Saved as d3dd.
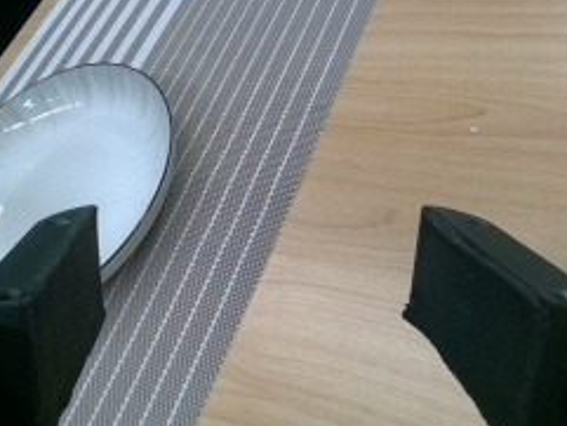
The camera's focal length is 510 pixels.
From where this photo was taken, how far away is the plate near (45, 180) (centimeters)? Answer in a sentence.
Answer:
The scene depth at the plate near (45, 180) is 32.2 cm.
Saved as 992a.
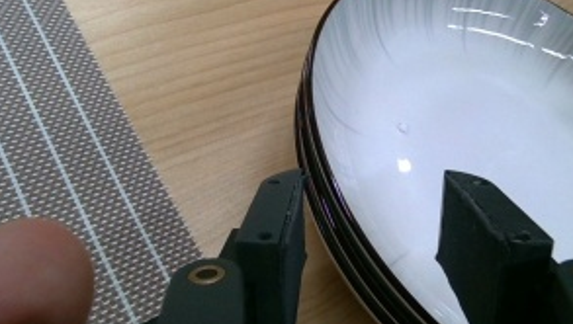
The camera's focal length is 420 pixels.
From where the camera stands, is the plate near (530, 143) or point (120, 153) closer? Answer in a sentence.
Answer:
Comparing how far the plate near (530, 143) and point (120, 153) are from the camera, the nearer is point (120, 153).
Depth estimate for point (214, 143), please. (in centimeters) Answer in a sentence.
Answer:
The scene depth at point (214, 143) is 15.9 cm.
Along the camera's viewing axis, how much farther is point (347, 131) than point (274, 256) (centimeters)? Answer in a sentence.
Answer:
Behind point (274, 256), at a greater camera distance, sits point (347, 131), by 7.3 cm.
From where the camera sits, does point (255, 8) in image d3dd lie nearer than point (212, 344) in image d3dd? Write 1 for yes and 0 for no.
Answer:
0
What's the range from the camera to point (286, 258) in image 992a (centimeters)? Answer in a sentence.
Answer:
The distance between the camera and point (286, 258) in image 992a comes out to 7.3 cm.
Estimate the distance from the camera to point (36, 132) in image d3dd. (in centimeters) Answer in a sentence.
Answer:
The z-distance from the camera to point (36, 132) in image d3dd is 33.3 cm.
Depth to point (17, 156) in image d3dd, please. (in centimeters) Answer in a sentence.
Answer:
Seen from the camera, point (17, 156) in image d3dd lies at a depth of 33.2 cm.
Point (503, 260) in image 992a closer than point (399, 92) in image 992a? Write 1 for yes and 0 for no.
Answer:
1
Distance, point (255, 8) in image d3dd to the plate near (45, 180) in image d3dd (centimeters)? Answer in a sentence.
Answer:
The distance from point (255, 8) in image d3dd to the plate near (45, 180) in image d3dd is 18.2 cm.
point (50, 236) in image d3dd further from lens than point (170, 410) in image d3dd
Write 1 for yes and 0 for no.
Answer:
0
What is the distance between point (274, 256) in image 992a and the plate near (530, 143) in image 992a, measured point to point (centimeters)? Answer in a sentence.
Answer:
The plate near (530, 143) in image 992a lies at a distance from point (274, 256) in image 992a of about 16.3 cm.
